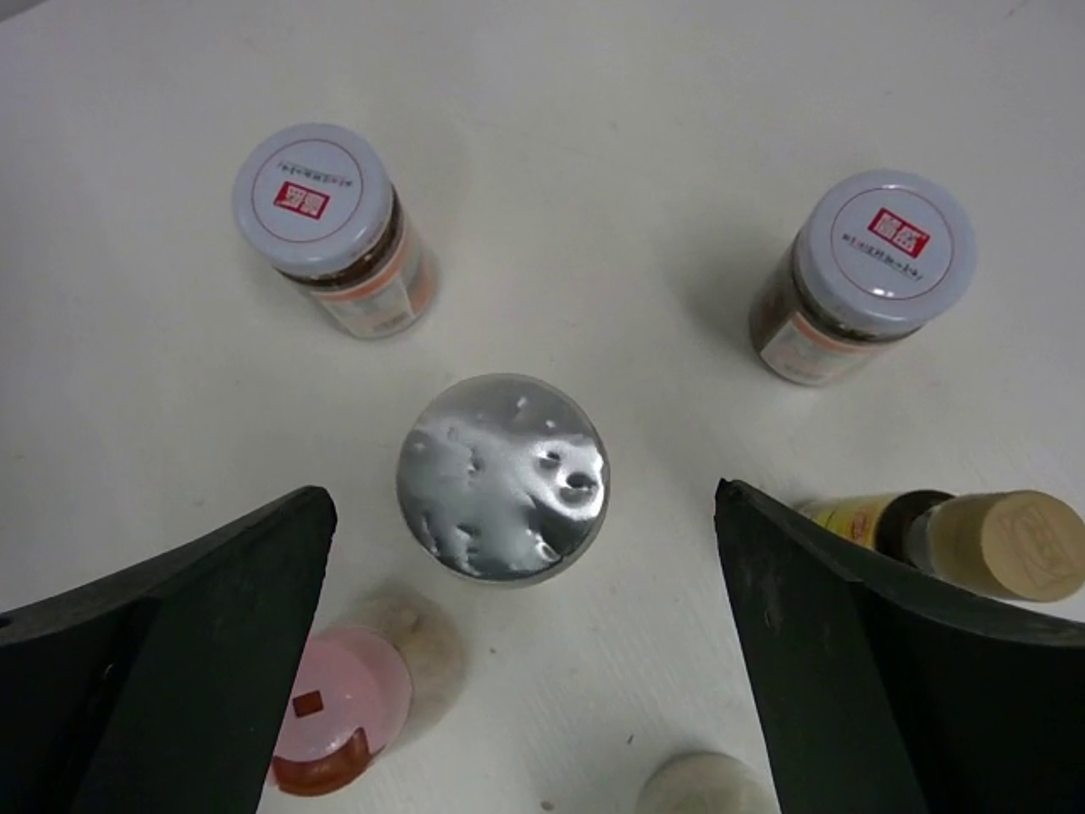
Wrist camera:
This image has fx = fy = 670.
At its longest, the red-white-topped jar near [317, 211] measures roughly 0.102 metres.
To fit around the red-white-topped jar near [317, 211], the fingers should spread 0.055 metres.
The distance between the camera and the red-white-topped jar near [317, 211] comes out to 0.257 metres.
